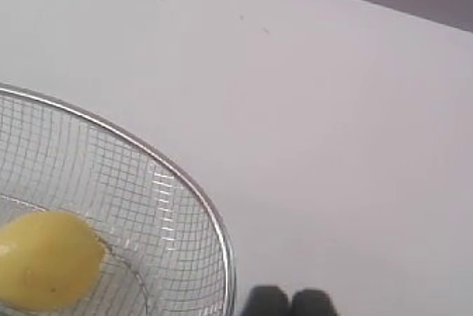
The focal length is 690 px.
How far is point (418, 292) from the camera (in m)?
0.47
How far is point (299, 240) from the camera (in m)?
0.49
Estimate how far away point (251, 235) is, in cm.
48.3
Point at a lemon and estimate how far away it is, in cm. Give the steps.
Position in the image: (44, 259)
Edges: (43, 211), (43, 309)
Size in the image = 309 − 211 = 98 px
Physical size ≈ 5.7 cm
Distance = focal length × physical size ÷ size in the image = 690 × 5.7 ÷ 98 = 40.1 cm
